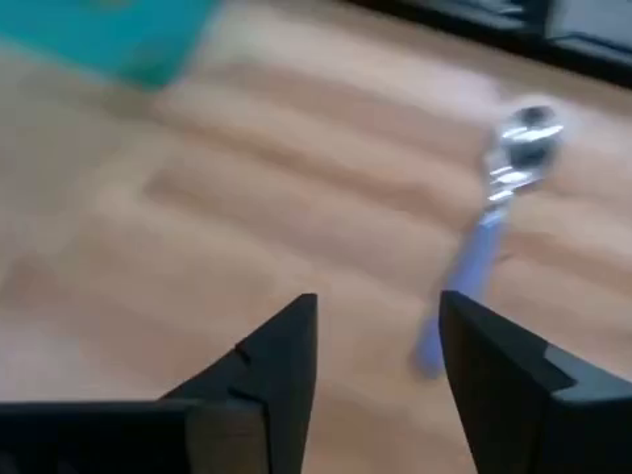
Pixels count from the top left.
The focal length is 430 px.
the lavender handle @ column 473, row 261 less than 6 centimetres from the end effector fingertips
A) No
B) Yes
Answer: A
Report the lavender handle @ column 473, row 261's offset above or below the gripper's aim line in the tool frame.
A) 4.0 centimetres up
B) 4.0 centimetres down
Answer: B
